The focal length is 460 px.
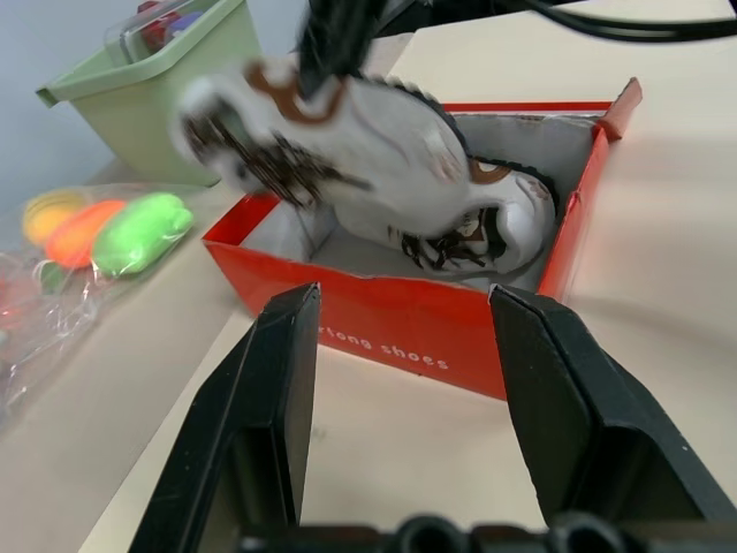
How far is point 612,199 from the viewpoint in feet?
1.040

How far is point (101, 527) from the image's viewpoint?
9.65 inches

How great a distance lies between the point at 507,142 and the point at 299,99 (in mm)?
144

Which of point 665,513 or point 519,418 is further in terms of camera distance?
point 519,418

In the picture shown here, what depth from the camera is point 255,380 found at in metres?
0.065

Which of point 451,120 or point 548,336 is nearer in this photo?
point 548,336

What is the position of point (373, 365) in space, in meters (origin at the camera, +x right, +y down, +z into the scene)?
(0.003, 0.053, 0.269)

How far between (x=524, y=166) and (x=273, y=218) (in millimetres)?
172

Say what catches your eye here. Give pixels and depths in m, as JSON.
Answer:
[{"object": "boxed shoe", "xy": [508, 226], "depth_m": 0.249}]

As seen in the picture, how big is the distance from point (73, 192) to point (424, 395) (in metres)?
0.477

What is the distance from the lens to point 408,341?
0.232 metres

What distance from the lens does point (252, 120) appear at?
0.213m

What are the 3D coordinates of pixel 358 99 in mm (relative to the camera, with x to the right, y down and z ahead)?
(-4, -82, 210)

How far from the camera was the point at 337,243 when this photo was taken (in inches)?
13.87

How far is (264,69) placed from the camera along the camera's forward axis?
0.715 ft

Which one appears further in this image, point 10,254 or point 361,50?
point 10,254

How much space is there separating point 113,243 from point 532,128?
1.128ft

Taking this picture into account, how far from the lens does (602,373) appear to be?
0.065m
